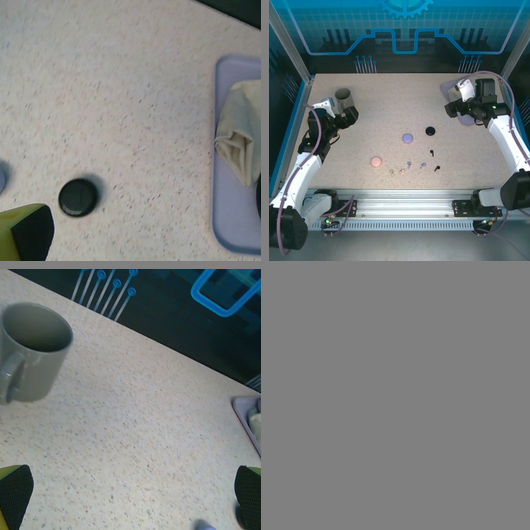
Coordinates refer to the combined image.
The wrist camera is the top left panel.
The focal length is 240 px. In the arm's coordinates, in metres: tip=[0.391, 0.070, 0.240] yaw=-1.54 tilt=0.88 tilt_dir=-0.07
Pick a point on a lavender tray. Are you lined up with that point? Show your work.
Lavender tray: pixel (241, 191)
Spot straight below the gripper: (146, 225)
Error right in the image: about 0.130 m
Error up in the image: about 0.044 m
Image right, in the arm's axes = (cos(yaw), sin(yaw)) = (cos(-1.54), sin(-1.54)) = (0.031, -1.000)
Image up, in the arm's axes = (-sin(yaw), cos(yaw)) = (1.000, 0.031)
Move = error right * image right + error up * image up = 0.130 * (0.031, -1.000) + 0.044 * (1.000, 0.031) = (0.048, -0.129) m
New position = tip + move = (0.391, 0.070) + (0.048, -0.129) = (0.439, -0.059) m
Length of the move = sqrt(0.048^2 + (-0.129)^2) = 0.138 m
Lined up (within 0.02 m)? 0.138 >= 0.02, so no
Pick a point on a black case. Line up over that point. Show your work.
Black case: pixel (79, 197)
Spot straight below the gripper: (146, 225)
Error right in the image: about -0.084 m
Error up in the image: about 0.033 m
Image right, in the arm's axes = (cos(yaw), sin(yaw)) = (cos(-1.54), sin(-1.54)) = (0.031, -1.000)
Image up, in the arm's axes = (-sin(yaw), cos(yaw)) = (1.000, 0.031)
Move = error right * image right + error up * image up = -0.084 * (0.031, -1.000) + 0.033 * (1.000, 0.031) = (0.030, 0.085) m
New position = tip + move = (0.391, 0.070) + (0.030, 0.085) = (0.421, 0.155) m
Length of the move = sqrt(0.030^2 + 0.085^2) = 0.090 m
Lined up before moving (within 0.02 m)? 0.090 >= 0.02, so no
